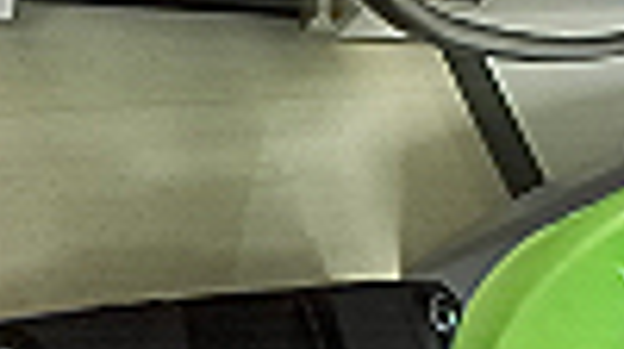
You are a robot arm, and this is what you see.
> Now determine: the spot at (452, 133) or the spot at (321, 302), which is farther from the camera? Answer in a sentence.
Of the spot at (452, 133) and the spot at (321, 302), the one sitting further away is the spot at (452, 133).
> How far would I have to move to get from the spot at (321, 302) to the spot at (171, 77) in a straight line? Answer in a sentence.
The 3D distance between the spot at (321, 302) and the spot at (171, 77) comes to 54.6 centimetres.
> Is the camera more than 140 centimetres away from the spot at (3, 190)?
No.
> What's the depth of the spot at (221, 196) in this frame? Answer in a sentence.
Seen from the camera, the spot at (221, 196) lies at a depth of 100.7 centimetres.
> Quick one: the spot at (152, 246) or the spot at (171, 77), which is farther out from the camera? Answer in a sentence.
Looking at the spot at (171, 77) and the spot at (152, 246), the one further back is the spot at (171, 77).
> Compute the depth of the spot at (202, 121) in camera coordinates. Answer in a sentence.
The z-distance from the camera to the spot at (202, 121) is 104.5 centimetres.
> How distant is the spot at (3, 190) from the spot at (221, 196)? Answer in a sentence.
The estimated distance from the spot at (3, 190) to the spot at (221, 196) is 33.2 centimetres.
